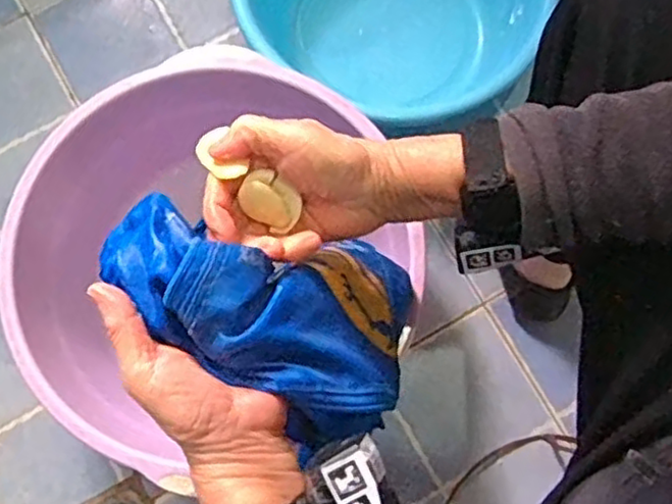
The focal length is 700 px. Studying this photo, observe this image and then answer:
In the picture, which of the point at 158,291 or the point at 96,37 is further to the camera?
the point at 96,37

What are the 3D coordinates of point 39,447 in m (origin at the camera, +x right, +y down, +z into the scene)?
(-0.323, 0.213, 0.760)

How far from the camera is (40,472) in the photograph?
2.482ft

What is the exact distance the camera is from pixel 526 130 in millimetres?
375

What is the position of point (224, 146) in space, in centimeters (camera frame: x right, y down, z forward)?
(-6.2, -5.9, 38.9)

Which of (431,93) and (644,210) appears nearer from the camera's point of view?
(644,210)

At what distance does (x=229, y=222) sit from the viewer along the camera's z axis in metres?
0.39

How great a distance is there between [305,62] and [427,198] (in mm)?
486

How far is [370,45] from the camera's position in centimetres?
85.7

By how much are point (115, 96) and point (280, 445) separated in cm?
44.1

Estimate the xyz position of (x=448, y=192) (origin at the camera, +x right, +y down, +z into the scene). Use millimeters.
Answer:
(63, -34, 393)

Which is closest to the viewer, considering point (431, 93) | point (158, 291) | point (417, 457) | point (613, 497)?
point (158, 291)

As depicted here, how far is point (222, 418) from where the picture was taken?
1.149 feet

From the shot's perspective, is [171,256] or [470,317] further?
[470,317]

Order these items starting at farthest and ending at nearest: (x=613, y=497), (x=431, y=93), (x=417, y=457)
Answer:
(x=431, y=93)
(x=417, y=457)
(x=613, y=497)

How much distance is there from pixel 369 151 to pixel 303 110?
12.72 inches

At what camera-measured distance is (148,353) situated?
13.72 inches

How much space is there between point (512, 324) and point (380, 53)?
364mm

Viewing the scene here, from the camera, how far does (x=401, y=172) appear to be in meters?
0.39

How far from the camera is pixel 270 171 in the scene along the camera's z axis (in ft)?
1.32

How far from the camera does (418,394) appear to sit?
0.77 meters

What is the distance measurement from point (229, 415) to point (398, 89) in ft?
1.92

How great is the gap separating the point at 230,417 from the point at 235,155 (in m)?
0.14
